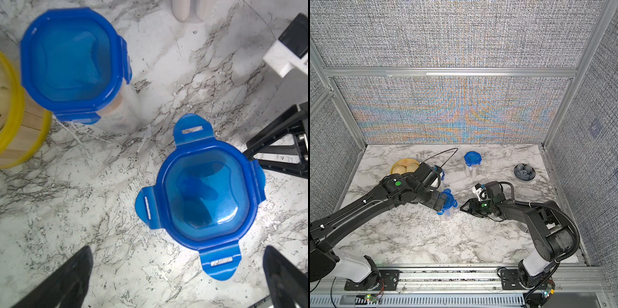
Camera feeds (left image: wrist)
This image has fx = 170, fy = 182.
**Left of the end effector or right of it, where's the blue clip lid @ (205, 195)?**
right

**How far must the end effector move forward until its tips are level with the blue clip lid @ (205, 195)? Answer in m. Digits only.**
0.044

